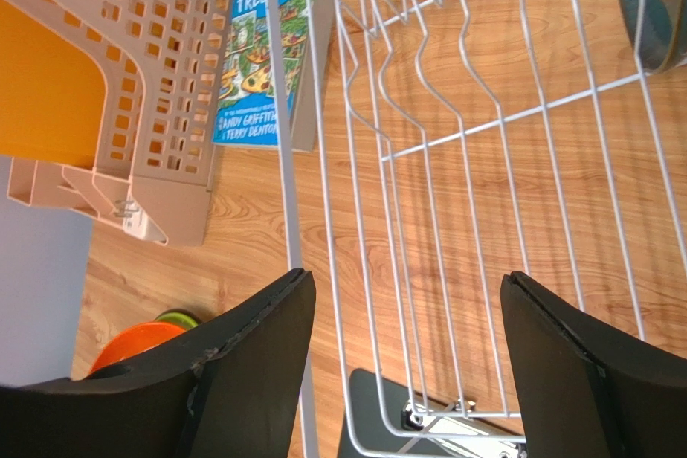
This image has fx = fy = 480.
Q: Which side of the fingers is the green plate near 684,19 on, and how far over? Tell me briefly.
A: 123 mm right, more or less.
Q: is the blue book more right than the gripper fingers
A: No
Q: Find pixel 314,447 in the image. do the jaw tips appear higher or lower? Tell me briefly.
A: In the image, the jaw tips appear higher than pixel 314,447.
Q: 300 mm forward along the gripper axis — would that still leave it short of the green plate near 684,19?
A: No
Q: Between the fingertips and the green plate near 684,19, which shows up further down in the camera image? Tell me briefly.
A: The fingertips are further down in the camera image.
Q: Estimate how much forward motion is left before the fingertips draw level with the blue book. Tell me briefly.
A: Still 293 mm.
